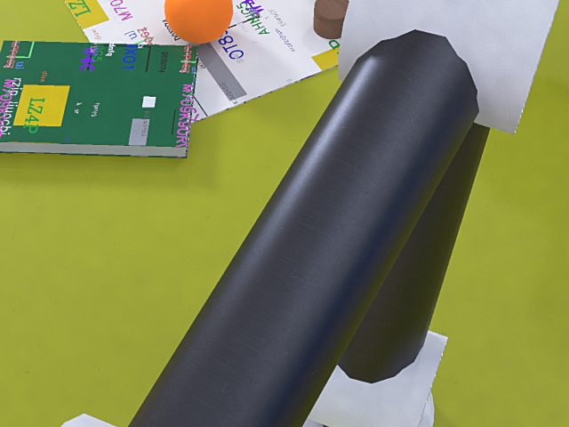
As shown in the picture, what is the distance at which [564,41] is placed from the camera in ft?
3.609

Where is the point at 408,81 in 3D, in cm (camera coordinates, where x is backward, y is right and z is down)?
(-48.5, 6.6, -7.0)

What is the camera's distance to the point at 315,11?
107.8 cm

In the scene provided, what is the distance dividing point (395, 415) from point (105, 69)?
549mm

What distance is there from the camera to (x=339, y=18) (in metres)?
1.069

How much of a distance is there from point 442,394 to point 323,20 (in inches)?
18.58

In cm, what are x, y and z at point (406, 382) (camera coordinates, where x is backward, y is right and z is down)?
(-68.3, 9.1, 12.6)

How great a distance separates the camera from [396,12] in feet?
1.634

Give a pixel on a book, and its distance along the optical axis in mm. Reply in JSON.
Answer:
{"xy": [96, 99], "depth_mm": 1006}

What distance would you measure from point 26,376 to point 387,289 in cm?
38.1

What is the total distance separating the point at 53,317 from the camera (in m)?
0.869

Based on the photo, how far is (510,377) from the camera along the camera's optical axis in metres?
0.837

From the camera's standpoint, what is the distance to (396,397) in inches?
26.84

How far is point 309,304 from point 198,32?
2.152 ft

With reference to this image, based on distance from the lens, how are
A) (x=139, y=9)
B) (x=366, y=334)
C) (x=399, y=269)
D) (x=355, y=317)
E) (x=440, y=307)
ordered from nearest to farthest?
(x=355, y=317), (x=399, y=269), (x=366, y=334), (x=440, y=307), (x=139, y=9)

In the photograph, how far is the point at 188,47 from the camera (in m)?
1.055

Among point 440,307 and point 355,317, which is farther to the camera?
point 440,307

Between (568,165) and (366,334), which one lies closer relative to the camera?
(366,334)
